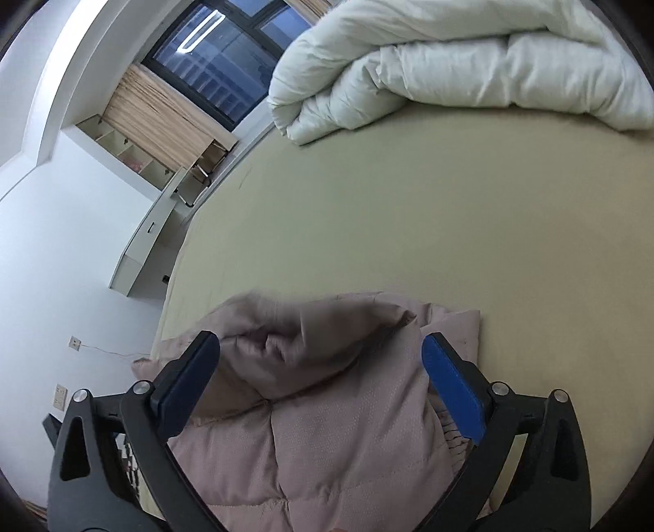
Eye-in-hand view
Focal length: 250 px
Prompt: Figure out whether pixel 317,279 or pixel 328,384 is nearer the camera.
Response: pixel 328,384

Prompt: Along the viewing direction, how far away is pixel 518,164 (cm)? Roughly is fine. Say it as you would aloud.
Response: twenty centimetres

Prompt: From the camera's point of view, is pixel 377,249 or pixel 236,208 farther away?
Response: pixel 236,208

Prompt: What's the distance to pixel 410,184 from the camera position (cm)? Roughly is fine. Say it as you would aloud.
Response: thirty-two centimetres

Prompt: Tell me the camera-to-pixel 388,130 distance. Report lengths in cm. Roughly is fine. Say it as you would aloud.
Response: forty-three centimetres

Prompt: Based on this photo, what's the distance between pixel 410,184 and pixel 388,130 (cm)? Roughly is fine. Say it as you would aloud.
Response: nineteen centimetres

